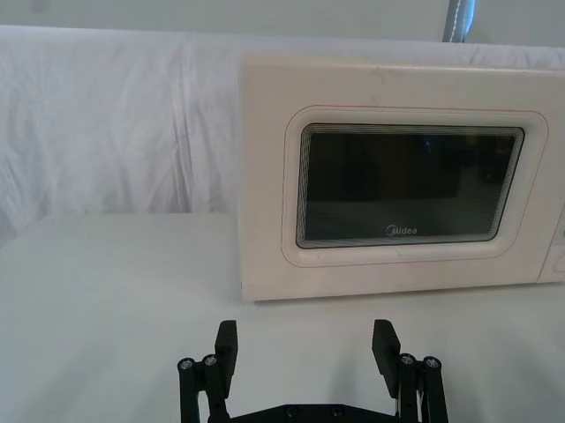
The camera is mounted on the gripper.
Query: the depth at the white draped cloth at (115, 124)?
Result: About 63.2 cm.
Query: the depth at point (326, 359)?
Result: About 31.9 cm.
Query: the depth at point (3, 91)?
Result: About 60.2 cm.
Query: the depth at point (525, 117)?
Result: About 33.2 cm.
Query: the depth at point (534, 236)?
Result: About 39.0 cm.
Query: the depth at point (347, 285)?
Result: About 37.8 cm.
